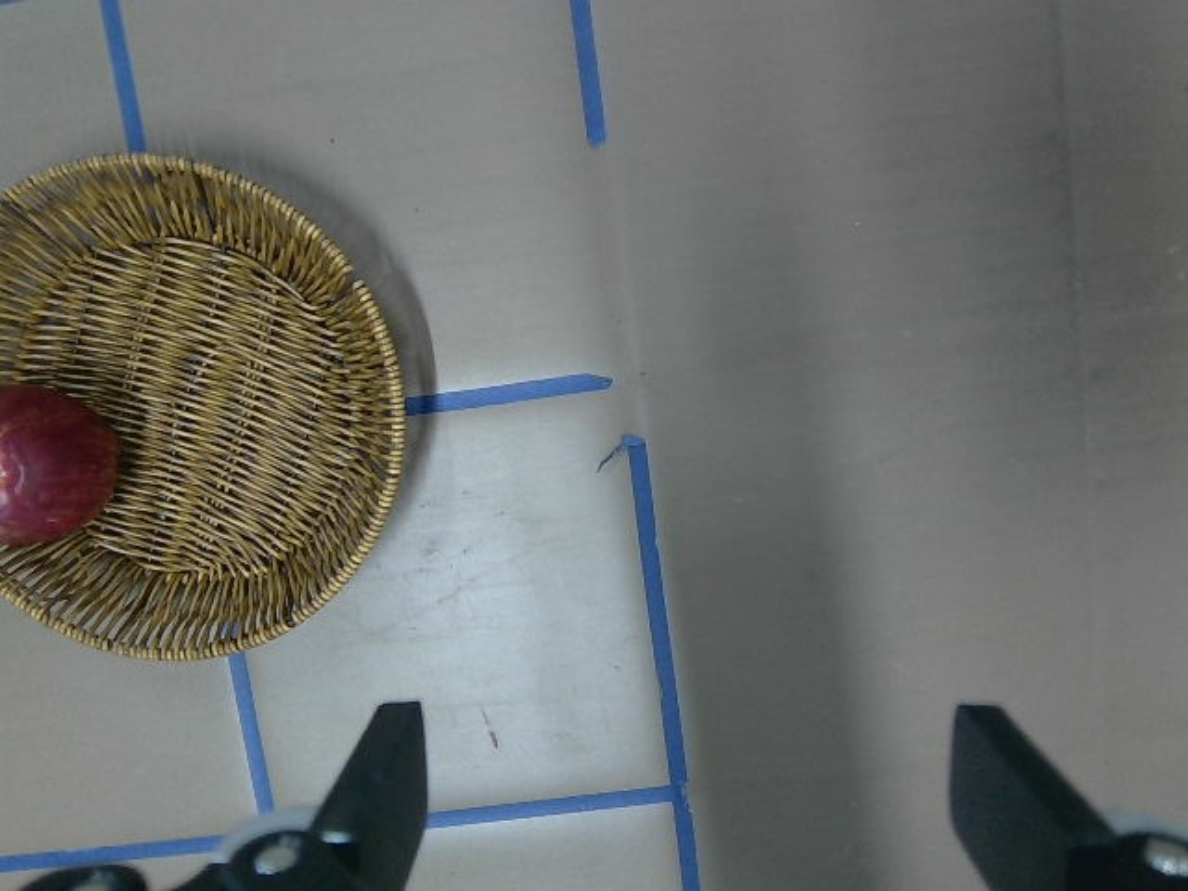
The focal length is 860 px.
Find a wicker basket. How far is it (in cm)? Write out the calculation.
Location: (171, 296)
Endpoints: (202, 166), (202, 658)
Size in pixels = 658 - 166 = 492 px
Actual size ≈ 24.6 cm
Distance = focal length · actual size / size in pixels = 860 · 24.6 / 492 = 43.0 cm
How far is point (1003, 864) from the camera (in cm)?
12.6
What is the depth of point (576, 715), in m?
0.48
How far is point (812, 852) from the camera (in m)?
0.49
